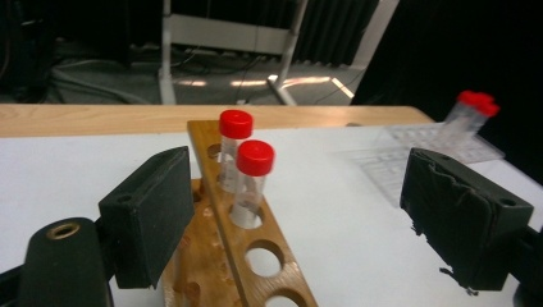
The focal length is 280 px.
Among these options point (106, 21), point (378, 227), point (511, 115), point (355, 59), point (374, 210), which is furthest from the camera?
point (355, 59)

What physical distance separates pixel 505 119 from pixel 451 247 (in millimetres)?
1241

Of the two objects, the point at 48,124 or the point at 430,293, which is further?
the point at 48,124

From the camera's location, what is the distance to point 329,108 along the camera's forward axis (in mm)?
566

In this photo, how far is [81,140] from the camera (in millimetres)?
305

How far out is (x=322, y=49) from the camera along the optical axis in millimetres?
2435

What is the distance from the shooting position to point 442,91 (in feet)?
4.184

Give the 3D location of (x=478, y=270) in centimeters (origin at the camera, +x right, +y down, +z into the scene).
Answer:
(5.2, 2.9, 6.9)

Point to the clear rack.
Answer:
[423,145]

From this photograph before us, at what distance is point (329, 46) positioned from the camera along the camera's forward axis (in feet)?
8.030

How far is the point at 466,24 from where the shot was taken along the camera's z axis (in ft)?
3.814

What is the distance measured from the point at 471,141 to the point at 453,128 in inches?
1.51

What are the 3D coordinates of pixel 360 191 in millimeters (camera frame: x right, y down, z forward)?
(114, 47, 355)

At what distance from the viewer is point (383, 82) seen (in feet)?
4.989

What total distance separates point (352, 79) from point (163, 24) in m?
1.655

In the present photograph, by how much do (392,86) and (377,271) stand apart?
1.426 metres

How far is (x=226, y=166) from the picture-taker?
183mm

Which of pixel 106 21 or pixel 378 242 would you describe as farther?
pixel 106 21
